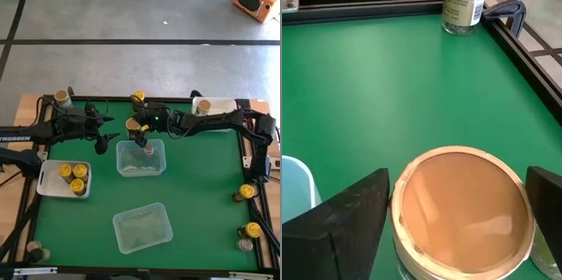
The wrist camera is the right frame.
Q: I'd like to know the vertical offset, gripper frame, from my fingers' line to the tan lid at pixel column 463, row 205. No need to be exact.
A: Down by 10 millimeters.
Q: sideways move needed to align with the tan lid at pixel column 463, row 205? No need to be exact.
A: Right by 4 millimeters.
